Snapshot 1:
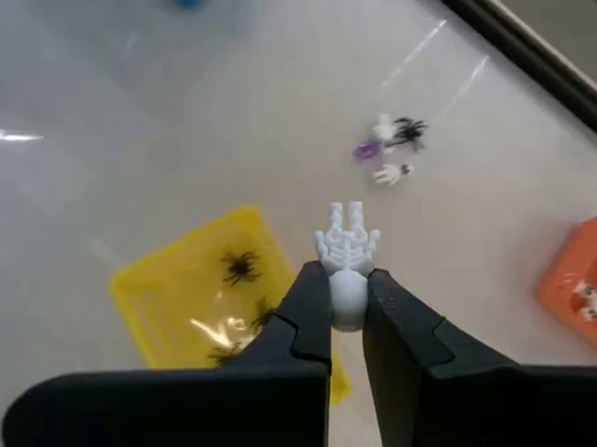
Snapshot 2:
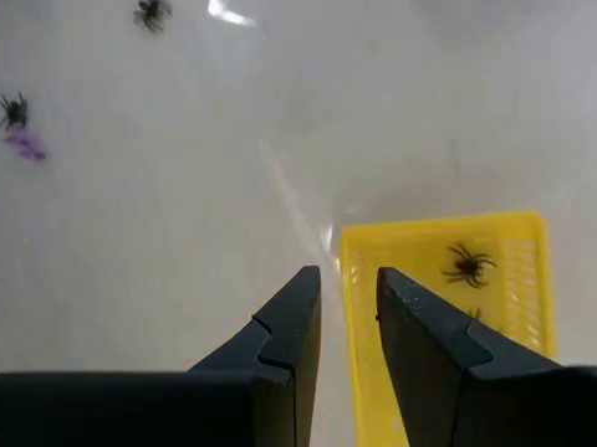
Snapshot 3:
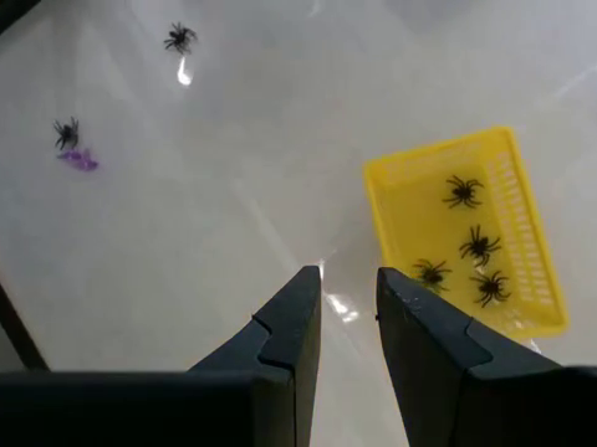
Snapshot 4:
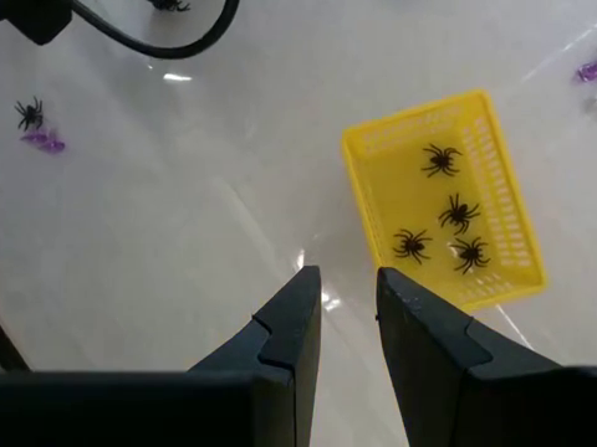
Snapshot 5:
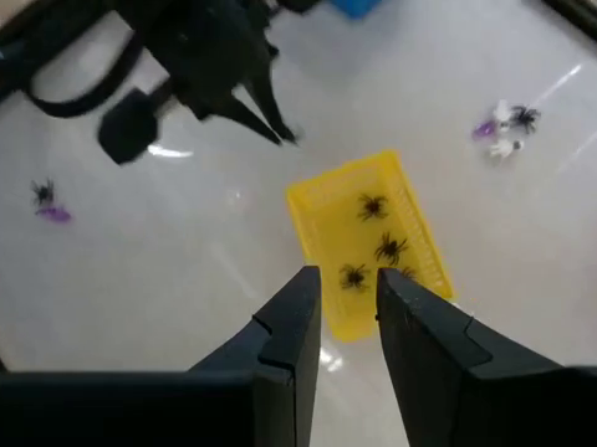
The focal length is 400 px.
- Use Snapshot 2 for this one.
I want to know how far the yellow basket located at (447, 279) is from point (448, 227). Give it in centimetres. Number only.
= 5.0
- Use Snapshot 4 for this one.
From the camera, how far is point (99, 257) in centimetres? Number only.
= 38.3
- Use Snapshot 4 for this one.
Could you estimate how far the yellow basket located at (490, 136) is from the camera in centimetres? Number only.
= 29.1
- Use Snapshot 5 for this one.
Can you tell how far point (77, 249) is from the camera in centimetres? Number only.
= 47.2
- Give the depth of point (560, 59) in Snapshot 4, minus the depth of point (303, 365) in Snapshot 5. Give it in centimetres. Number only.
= 26.4
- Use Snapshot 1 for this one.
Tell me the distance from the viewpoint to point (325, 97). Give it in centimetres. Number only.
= 35.3
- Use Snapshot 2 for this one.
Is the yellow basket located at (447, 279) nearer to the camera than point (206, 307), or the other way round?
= yellow basket located at (447, 279)
